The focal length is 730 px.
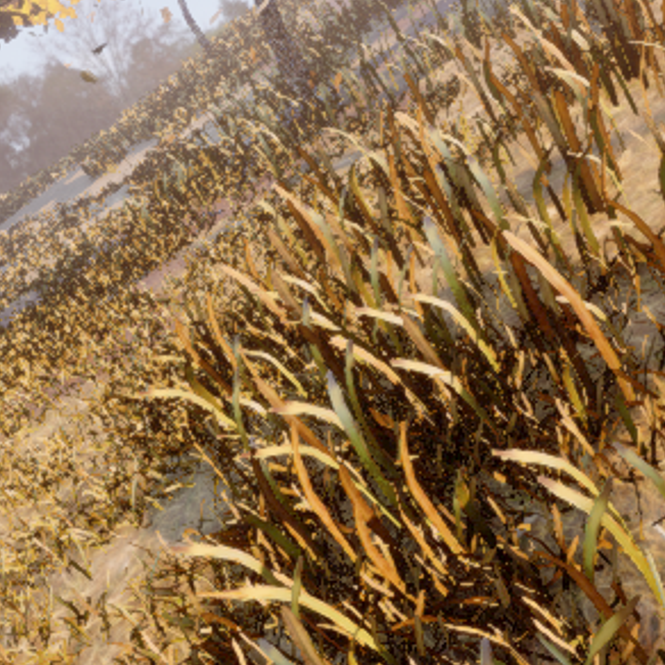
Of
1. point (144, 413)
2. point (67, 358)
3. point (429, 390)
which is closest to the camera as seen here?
point (429, 390)

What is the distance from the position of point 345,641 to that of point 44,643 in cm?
323

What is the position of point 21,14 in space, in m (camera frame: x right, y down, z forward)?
(-13.61, -13.91, 33.40)

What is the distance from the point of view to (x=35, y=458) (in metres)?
8.61

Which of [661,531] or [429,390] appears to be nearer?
[661,531]

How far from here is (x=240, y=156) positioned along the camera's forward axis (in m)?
17.7

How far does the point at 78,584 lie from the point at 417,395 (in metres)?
3.39

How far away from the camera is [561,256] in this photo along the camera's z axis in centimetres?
548

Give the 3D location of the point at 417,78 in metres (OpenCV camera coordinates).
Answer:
(1.75, -5.04, 14.71)

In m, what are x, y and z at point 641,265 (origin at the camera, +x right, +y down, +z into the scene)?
(2.18, -0.46, 5.04)

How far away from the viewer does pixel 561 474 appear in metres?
3.68

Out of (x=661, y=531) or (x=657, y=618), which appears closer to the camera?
(x=657, y=618)

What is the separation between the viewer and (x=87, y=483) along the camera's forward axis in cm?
751

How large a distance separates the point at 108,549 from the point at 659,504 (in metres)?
4.70

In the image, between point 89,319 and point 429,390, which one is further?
point 89,319

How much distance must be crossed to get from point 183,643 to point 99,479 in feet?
10.7

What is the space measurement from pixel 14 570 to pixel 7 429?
10.8 feet

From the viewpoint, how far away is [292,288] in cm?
849

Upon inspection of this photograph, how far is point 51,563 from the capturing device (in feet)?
21.3

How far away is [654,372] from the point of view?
3761mm

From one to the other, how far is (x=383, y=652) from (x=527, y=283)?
233cm

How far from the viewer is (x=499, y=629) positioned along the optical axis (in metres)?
3.21

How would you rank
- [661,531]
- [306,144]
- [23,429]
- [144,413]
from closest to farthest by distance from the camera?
[661,531] < [144,413] < [23,429] < [306,144]
